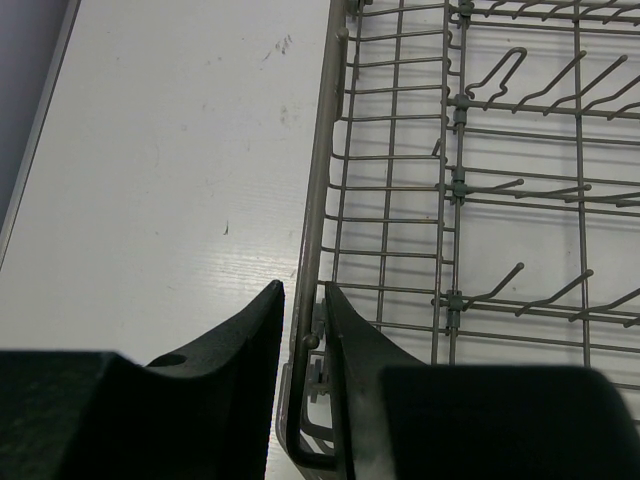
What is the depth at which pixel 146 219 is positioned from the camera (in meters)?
0.39

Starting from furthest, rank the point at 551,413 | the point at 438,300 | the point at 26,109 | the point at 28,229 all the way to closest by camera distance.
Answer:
the point at 26,109 → the point at 28,229 → the point at 438,300 → the point at 551,413

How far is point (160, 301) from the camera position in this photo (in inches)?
14.59

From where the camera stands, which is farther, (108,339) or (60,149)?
(60,149)

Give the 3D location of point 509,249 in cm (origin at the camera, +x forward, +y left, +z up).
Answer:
(36.3, -17.8, -0.6)

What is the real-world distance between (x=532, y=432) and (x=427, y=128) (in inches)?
15.67

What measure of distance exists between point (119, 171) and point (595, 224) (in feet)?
1.55

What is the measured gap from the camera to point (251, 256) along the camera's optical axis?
0.38m

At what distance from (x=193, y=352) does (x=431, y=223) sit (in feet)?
1.03

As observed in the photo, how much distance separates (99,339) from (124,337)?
0.079 feet

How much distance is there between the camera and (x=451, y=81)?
0.40m

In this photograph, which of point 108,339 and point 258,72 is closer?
point 108,339

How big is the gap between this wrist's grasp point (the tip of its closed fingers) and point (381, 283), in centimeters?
22.0

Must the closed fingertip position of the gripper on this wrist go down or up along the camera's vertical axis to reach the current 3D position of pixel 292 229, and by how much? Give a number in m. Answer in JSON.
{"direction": "up", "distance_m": 0.030}

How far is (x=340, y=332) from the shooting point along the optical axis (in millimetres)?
94

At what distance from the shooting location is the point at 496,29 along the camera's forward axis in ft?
1.36

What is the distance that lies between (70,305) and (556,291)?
0.46 meters

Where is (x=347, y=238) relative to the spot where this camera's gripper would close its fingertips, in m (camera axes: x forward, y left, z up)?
(0.225, -0.034, 0.022)

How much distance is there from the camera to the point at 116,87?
42.5 centimetres

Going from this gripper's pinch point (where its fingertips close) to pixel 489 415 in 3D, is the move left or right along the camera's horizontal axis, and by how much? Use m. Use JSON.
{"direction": "right", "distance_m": 0.020}

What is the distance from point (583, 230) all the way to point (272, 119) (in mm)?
318

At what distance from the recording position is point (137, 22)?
44.3 cm

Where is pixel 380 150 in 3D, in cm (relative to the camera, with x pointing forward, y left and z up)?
(39.4, -6.2, 9.3)

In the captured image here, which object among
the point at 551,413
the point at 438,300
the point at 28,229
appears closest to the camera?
the point at 551,413

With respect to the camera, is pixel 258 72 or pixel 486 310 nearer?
pixel 486 310

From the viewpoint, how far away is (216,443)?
0.06 m

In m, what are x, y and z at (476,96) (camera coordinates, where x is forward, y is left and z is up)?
(0.399, -0.162, 0.150)
